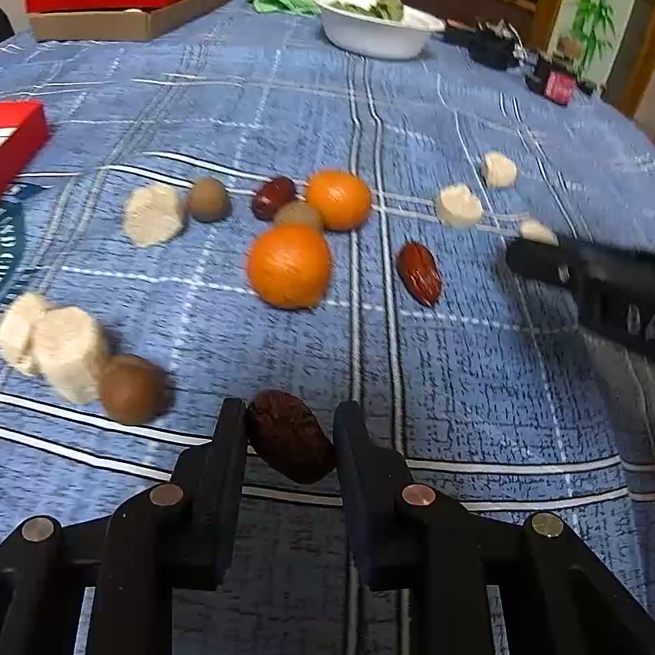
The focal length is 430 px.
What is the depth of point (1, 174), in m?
0.211
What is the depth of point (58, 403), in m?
0.139
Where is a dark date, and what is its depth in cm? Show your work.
Position in the image: (290, 438)
Endpoints: (258, 393), (317, 482)
Span in the image = sqrt((317 - 258)**2 + (482 - 393)**2) = 107 px
Real span ~ 3.0 cm
Distance = focal length * real span / span in the image = 430 * 3.0 / 107 = 12.1 cm
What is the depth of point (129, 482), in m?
0.122
